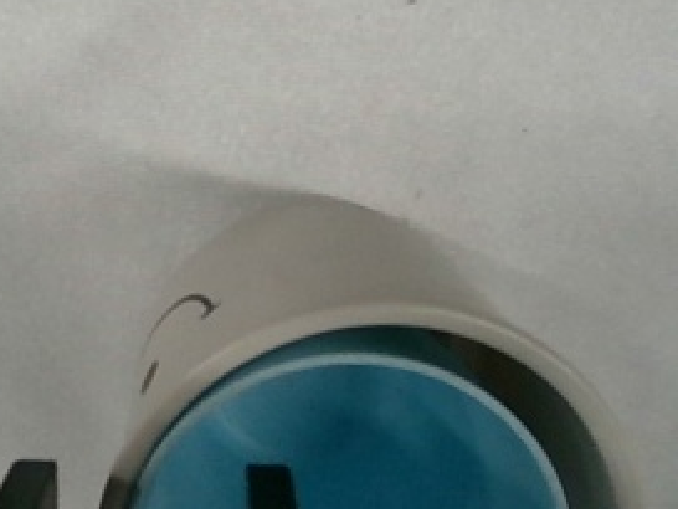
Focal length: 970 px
farther one between pixel <607, 497> and pixel <542, 68>: Pixel <542, 68>
camera-to-pixel <557, 40> distance: 0.23 meters
pixel <366, 482> depth estimate: 0.19 meters
depth reading for pixel <373, 507>: 0.19 meters
lens-to-pixel <542, 73> distance: 0.23 meters
